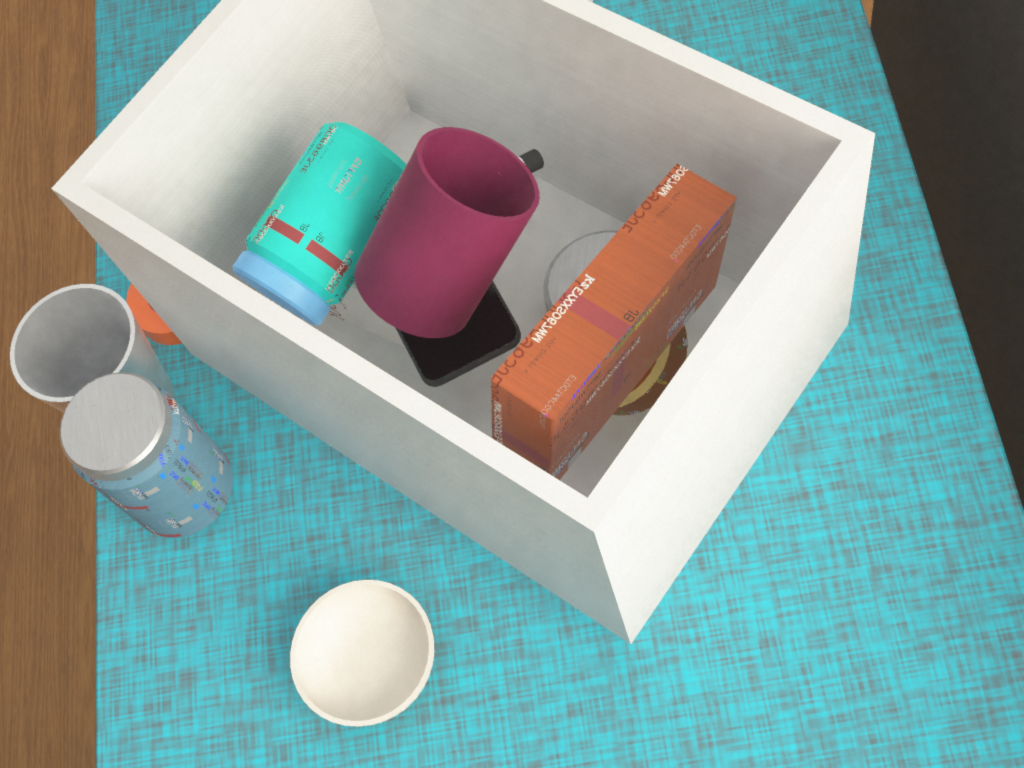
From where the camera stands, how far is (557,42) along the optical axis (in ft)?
2.67

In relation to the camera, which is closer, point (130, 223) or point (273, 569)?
point (130, 223)

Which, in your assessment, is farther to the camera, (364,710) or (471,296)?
(364,710)

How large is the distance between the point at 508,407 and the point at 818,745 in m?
0.28

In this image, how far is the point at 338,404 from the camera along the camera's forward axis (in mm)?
785

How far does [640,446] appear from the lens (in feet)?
2.17

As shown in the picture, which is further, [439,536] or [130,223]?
[439,536]

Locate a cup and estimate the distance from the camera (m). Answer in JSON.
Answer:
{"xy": [80, 344], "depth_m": 0.941}

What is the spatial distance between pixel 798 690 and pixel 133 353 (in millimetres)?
466

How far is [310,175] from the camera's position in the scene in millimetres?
823

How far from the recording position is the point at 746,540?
85.9cm

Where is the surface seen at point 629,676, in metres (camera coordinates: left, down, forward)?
(-0.072, 0.179, 0.835)

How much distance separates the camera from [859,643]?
2.696ft

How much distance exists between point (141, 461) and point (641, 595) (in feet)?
1.01

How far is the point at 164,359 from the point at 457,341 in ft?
0.82

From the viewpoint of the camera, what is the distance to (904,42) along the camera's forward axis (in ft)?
4.27

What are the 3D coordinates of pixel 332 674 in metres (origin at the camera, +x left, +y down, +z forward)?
(0.113, 0.183, 0.861)

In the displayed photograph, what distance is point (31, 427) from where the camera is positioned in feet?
6.10
